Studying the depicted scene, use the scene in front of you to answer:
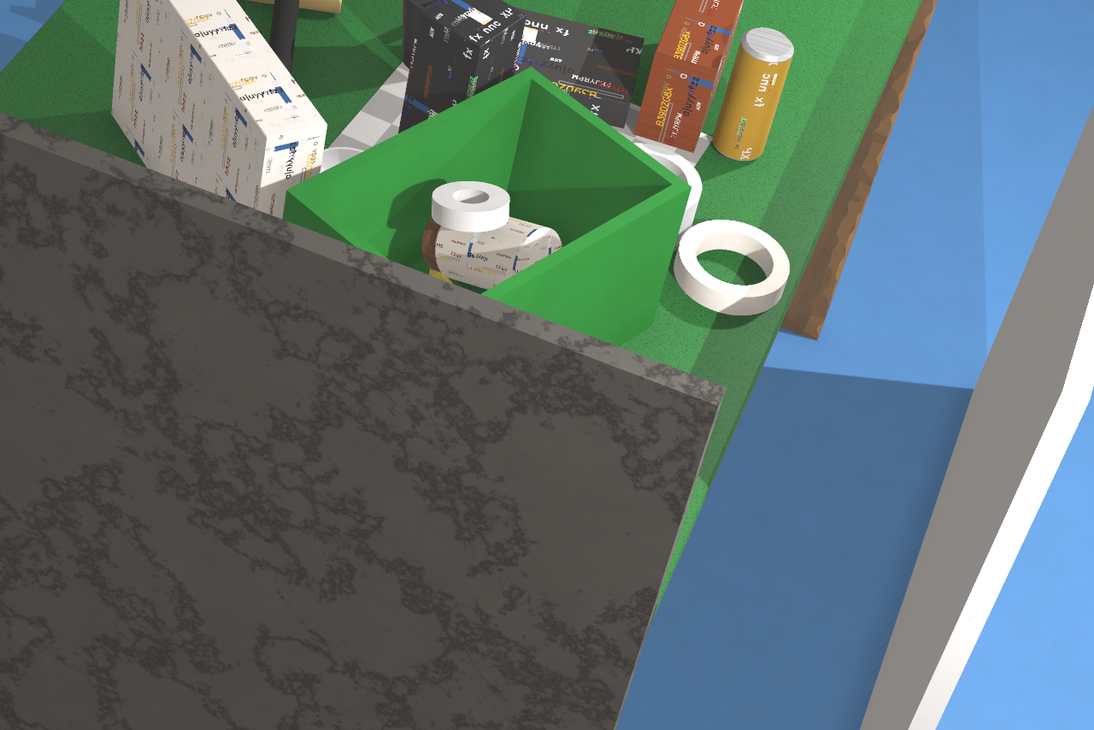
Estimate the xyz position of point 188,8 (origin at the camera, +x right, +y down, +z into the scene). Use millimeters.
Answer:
(-315, -312, 2209)

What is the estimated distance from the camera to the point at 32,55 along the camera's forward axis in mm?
2451

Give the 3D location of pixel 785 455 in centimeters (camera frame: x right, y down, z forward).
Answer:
(30.6, 11.6, 322.8)

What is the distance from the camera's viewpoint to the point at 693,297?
2.368m

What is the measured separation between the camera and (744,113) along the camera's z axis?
8.143 feet

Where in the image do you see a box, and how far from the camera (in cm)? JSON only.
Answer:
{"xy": [687, 71], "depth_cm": 246.1}

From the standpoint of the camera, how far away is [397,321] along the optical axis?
175.2 centimetres

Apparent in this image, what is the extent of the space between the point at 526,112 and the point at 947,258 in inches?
54.65

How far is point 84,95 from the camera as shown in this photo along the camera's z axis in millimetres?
2423

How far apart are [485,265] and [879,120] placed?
107.4 cm

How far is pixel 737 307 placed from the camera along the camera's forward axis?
235.8 cm

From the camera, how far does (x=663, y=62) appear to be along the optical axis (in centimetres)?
246.1

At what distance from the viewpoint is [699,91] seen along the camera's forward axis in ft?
8.113

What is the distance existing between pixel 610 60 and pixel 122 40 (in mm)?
509

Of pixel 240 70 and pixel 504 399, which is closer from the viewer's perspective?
pixel 504 399

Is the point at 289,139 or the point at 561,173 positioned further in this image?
the point at 561,173

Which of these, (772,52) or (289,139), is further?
(772,52)

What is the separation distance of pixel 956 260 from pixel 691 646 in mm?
868
